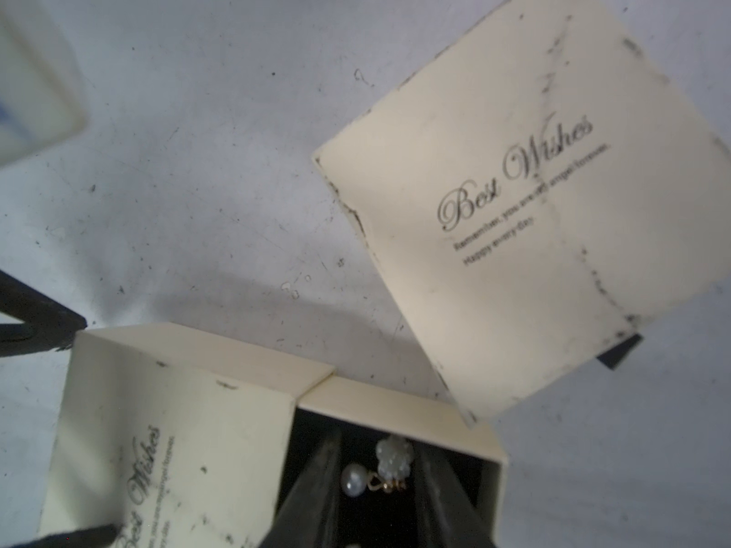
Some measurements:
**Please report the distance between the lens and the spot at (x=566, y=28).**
Around 7.3 cm.

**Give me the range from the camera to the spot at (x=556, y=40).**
Around 7.4 cm.

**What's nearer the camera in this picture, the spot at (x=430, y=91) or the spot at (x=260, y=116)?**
The spot at (x=430, y=91).

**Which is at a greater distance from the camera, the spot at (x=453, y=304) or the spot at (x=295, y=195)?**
The spot at (x=295, y=195).

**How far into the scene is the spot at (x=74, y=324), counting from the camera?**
Around 12.5 cm.

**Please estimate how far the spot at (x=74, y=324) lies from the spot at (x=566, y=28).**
Around 18.8 cm.

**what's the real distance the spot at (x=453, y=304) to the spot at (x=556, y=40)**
Around 6.6 cm.

